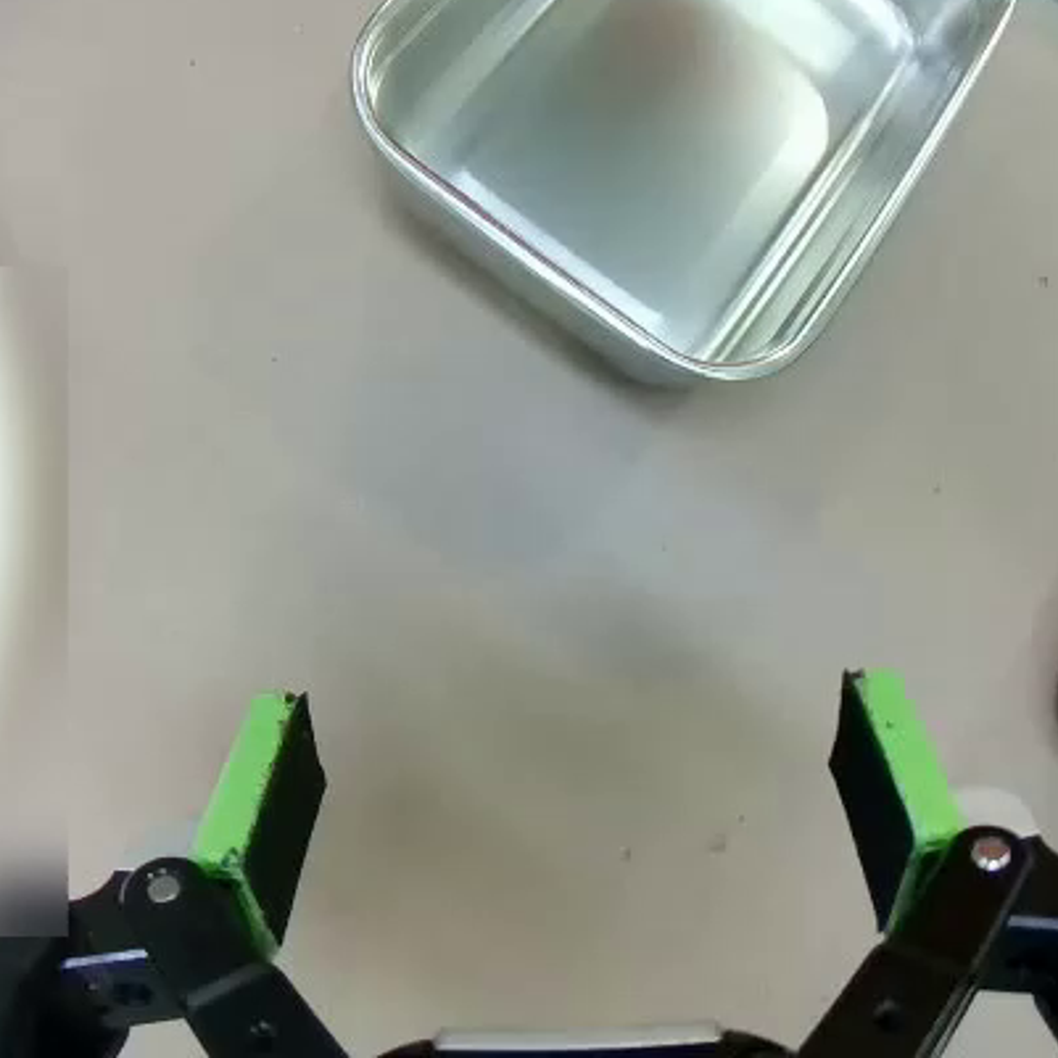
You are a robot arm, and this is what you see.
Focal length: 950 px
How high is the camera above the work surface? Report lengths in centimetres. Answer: 25.0 cm
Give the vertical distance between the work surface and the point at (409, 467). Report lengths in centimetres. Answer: 0.0 cm
